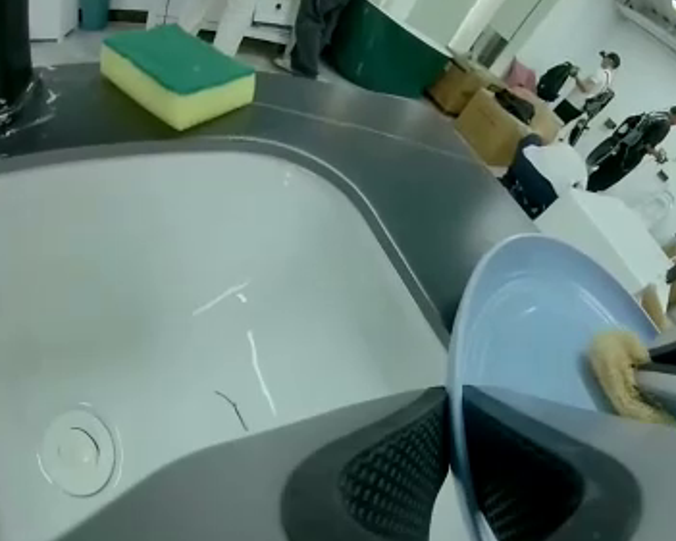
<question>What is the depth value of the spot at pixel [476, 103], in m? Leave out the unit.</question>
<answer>2.08</answer>
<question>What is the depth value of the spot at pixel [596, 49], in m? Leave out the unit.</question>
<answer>2.42</answer>
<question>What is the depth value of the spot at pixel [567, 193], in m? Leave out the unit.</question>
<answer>1.03</answer>
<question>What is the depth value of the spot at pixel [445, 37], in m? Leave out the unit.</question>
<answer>2.39</answer>
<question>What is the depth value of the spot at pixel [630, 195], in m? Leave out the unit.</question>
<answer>2.55</answer>
